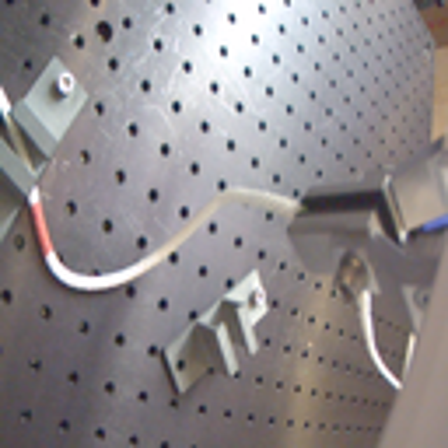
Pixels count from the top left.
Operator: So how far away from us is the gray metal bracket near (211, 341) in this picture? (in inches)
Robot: approximately 9.6 inches
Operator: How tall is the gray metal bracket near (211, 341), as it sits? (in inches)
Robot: approximately 1.2 inches
